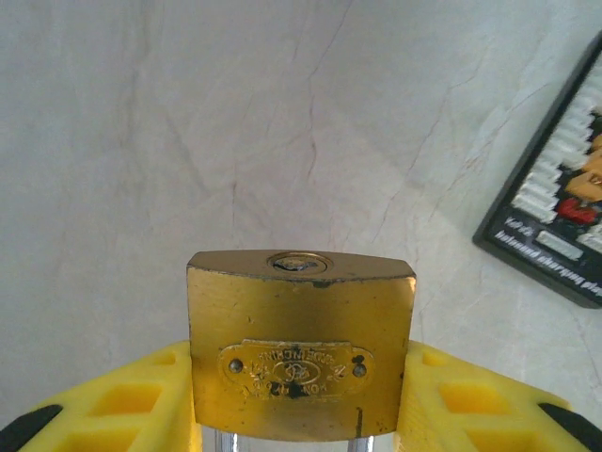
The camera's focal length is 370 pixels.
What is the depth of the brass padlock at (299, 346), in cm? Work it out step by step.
True size ≈ 4.5 cm
Opposite edges: (191, 342), (406, 350)
Apparent size = √((406 − 191)² + (350 − 342)²) = 215 px
Depth = focal length × true size ÷ apparent size = 370 × 4.5 ÷ 215 = 7.7 cm
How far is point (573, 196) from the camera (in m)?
0.18
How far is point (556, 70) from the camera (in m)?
0.21
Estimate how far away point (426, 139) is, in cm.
21.7
